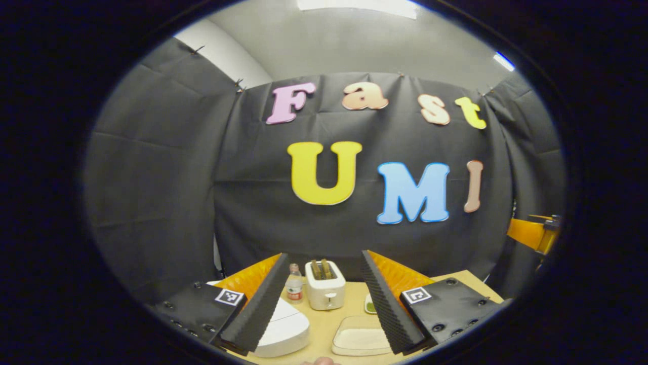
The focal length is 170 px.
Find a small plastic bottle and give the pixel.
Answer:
(293, 289)

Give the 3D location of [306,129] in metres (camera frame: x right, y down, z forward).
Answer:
(-0.071, -0.259, 0.615)

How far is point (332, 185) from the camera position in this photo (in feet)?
1.88

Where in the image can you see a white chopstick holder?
[325, 292]

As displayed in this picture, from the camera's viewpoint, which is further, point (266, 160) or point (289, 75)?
point (289, 75)

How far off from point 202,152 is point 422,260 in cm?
105.7

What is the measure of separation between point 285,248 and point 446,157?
2.497 feet

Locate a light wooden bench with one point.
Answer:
(324, 329)

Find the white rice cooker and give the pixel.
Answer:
[283, 329]

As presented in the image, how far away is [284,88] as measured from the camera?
2.189 feet

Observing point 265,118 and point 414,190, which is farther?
point 265,118

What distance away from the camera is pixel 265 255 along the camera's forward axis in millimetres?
582

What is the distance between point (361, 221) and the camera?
54.3cm

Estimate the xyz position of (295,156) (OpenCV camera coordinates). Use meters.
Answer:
(-0.109, -0.123, 0.595)

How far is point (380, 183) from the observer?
0.55 metres

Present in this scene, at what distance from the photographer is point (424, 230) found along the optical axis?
19.74 inches

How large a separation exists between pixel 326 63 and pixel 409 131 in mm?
1806

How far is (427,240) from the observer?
1.623 ft

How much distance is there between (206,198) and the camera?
1.876 feet

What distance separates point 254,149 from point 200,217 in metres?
0.42

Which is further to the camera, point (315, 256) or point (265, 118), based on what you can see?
point (265, 118)
